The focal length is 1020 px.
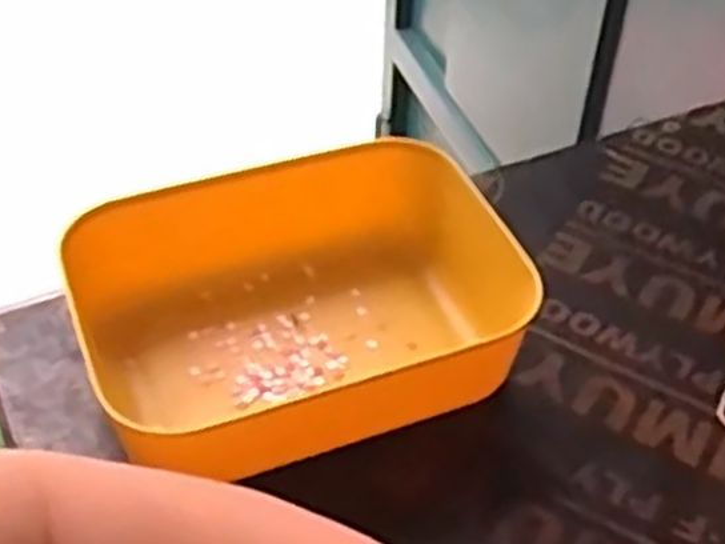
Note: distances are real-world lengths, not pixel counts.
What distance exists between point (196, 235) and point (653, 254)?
0.242 m

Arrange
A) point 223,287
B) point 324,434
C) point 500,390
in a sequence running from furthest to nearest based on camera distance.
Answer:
1. point 223,287
2. point 500,390
3. point 324,434

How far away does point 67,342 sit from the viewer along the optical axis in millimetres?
483

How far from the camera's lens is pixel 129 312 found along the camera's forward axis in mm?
500

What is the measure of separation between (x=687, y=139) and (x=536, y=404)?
23.9 cm

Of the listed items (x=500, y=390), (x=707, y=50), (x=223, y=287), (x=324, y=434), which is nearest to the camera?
(x=324, y=434)

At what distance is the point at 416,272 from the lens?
0.524m

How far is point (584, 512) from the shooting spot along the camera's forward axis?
0.425m

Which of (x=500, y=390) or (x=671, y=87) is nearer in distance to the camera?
(x=500, y=390)

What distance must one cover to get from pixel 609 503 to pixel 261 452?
14.9cm

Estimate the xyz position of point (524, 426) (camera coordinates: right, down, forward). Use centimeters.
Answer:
(7.3, 6.9, 45.4)

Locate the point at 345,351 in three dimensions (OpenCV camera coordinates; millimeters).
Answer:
(-8, 38, 490)

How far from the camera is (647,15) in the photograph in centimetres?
86.1

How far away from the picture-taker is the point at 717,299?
0.517m

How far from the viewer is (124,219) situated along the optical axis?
18.43 inches

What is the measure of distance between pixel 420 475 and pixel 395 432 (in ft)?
0.072

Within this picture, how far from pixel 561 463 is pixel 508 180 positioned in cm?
20.3

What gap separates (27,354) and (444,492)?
20.6 centimetres

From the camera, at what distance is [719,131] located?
0.627 metres

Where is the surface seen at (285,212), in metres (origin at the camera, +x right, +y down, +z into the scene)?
(-0.038, -0.029, 0.504)

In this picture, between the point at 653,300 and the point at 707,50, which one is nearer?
the point at 653,300

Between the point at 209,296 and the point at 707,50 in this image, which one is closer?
the point at 209,296

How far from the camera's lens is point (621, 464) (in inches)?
17.46
